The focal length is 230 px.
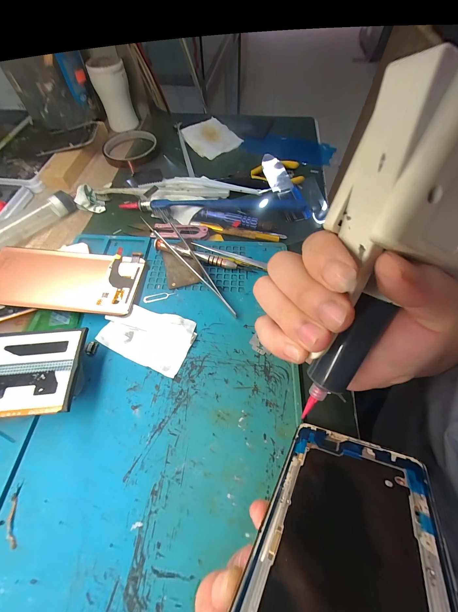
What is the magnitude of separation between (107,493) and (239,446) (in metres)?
0.096

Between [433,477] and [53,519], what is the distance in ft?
1.073

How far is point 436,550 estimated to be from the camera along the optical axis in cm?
10.2

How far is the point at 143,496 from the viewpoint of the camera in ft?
0.528

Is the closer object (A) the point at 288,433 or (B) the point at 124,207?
(A) the point at 288,433

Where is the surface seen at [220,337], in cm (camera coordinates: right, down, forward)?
(-0.8, 3.0, 21.8)

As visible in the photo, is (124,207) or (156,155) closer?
(124,207)

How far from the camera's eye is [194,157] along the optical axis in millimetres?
365

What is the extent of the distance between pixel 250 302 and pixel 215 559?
0.610ft

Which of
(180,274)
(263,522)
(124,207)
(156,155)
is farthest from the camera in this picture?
(156,155)

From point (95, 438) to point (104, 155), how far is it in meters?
0.387

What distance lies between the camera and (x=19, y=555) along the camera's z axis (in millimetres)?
147

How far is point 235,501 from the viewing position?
0.159 m

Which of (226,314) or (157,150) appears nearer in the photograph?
(226,314)

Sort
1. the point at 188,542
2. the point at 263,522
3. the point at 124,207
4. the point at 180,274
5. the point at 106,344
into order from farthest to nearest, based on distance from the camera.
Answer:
the point at 124,207, the point at 180,274, the point at 106,344, the point at 188,542, the point at 263,522

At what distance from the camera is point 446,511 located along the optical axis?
0.727 feet

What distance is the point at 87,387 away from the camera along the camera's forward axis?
0.641 feet

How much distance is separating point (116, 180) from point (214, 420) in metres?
0.363

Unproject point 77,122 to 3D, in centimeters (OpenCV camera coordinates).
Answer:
(-25.0, -30.3, 38.8)

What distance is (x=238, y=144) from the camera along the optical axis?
385 millimetres

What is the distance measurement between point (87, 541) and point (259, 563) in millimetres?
121

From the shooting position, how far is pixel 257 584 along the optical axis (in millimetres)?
96

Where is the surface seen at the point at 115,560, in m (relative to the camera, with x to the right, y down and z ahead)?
(-0.071, 0.158, 0.146)
